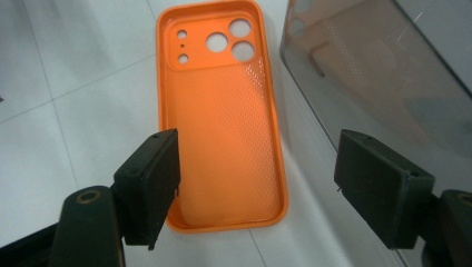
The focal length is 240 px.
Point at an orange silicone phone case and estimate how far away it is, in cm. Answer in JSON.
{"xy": [215, 88], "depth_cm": 16.9}
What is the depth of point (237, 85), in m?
0.17
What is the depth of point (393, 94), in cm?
8.3
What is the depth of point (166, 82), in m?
0.17
